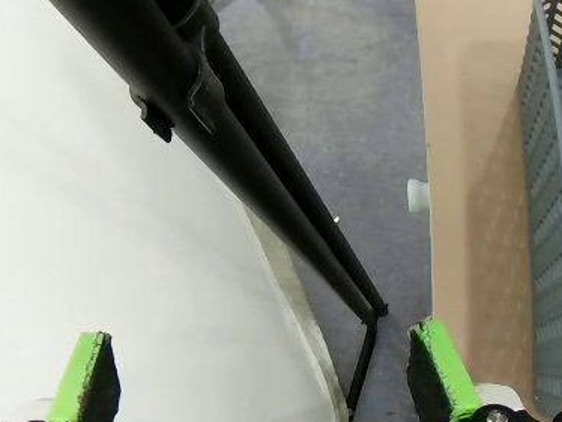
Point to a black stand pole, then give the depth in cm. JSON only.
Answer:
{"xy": [128, 44], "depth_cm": 16.5}

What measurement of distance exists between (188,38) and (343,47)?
1353 millimetres

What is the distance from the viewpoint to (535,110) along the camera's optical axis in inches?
13.24

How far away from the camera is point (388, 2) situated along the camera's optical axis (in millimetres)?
1494

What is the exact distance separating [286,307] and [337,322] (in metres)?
0.138

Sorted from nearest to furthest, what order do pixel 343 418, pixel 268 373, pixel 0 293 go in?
pixel 0 293 → pixel 268 373 → pixel 343 418

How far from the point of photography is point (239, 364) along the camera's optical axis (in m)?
0.773

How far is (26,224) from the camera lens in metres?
0.431

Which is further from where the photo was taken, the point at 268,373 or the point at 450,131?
the point at 268,373

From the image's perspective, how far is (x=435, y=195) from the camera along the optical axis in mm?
401

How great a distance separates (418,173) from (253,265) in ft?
1.585

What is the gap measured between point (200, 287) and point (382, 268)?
615 millimetres

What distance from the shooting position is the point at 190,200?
0.963 m

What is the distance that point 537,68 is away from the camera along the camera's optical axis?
31.9 centimetres

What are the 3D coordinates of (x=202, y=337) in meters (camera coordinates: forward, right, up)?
(0.688, -0.102, -0.163)

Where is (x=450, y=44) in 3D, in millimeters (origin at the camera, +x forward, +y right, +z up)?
(438, 145, 142)

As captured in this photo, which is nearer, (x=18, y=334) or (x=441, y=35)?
(x=18, y=334)

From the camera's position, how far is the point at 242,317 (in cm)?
89.3
